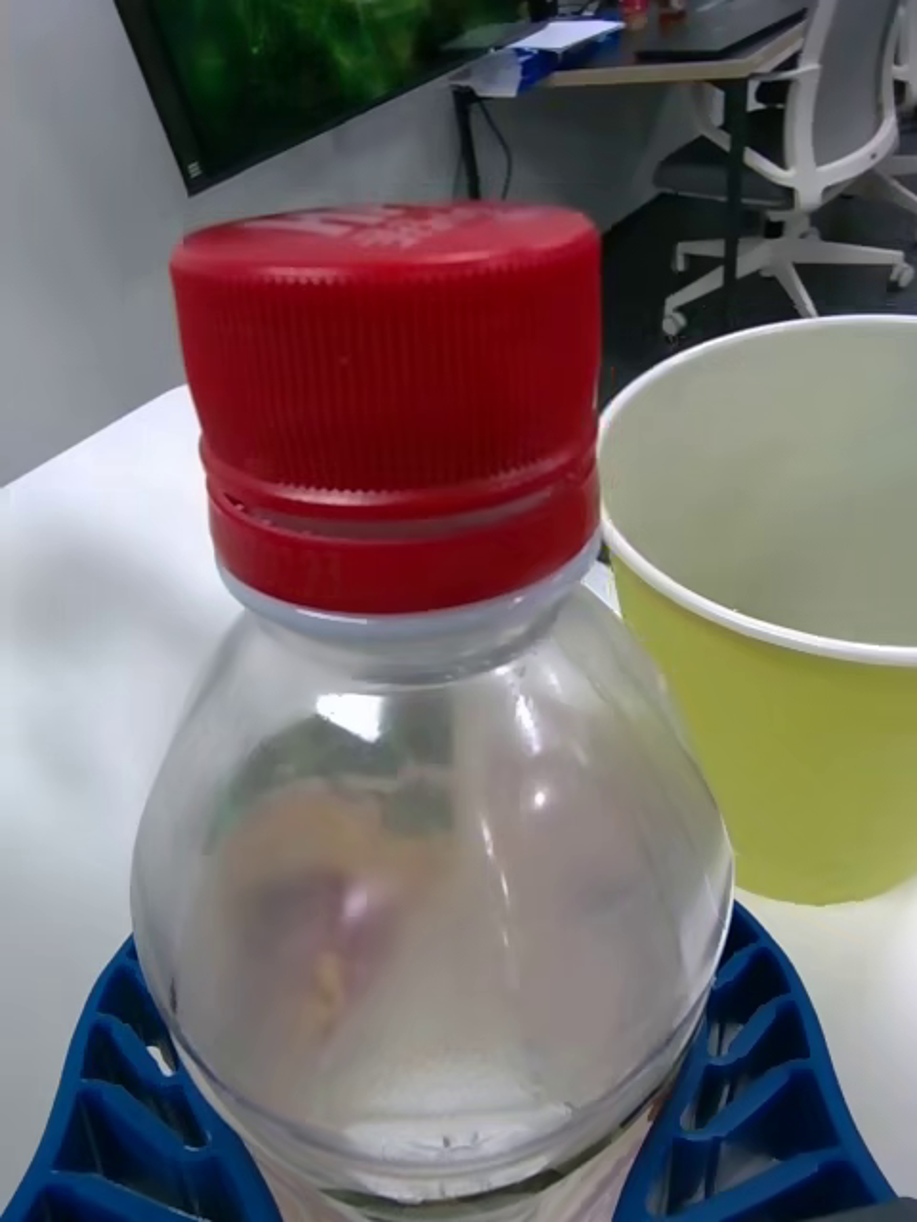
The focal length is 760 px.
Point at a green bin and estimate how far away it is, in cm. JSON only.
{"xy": [803, 766], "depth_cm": 28.4}
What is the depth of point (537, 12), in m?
1.877
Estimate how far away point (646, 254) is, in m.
2.697
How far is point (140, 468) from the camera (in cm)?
85.4
